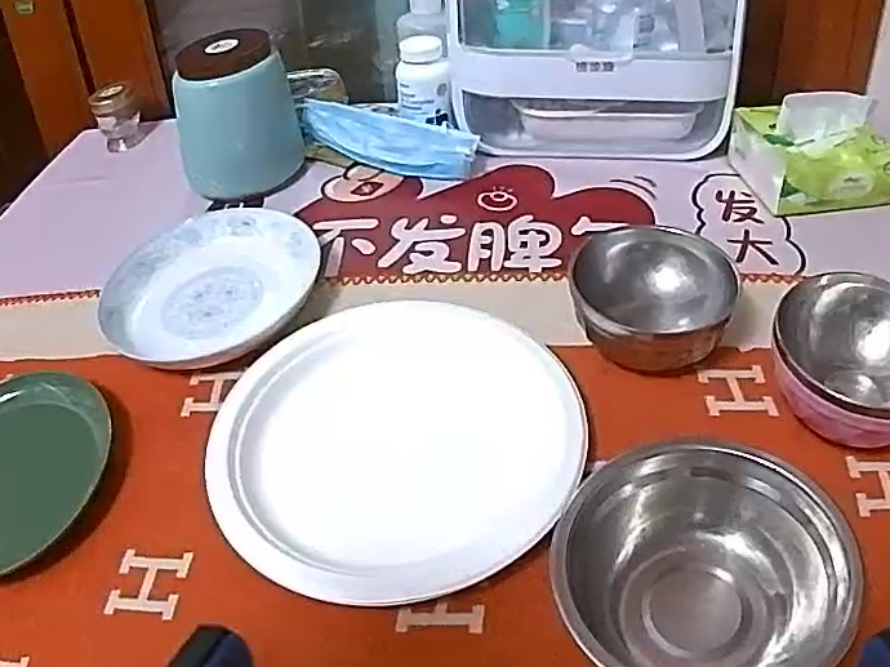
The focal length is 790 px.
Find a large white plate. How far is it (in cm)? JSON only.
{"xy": [396, 450], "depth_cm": 46.6}
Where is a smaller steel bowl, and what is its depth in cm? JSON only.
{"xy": [654, 294], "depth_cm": 51.9}
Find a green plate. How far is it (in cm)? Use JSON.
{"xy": [9, 468], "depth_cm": 44.3}
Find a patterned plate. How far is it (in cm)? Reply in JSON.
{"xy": [210, 288], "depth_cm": 56.2}
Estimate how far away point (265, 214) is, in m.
0.590
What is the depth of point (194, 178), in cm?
64.1
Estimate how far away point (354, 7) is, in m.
0.756
